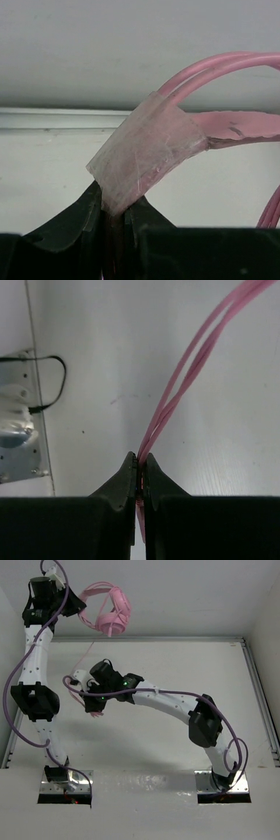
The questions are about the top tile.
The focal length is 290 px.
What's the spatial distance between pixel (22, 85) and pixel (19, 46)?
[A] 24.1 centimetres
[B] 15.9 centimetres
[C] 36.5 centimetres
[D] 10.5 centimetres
D

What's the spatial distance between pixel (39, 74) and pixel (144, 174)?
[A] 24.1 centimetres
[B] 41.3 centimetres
B

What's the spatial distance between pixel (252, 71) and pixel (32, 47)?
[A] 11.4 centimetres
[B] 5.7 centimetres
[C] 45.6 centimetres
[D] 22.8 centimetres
C

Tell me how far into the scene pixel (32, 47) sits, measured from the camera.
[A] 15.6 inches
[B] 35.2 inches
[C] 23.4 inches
A

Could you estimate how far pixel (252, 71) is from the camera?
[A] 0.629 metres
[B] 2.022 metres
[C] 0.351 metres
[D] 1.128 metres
A

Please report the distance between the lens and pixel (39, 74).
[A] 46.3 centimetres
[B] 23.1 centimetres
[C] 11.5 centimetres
A

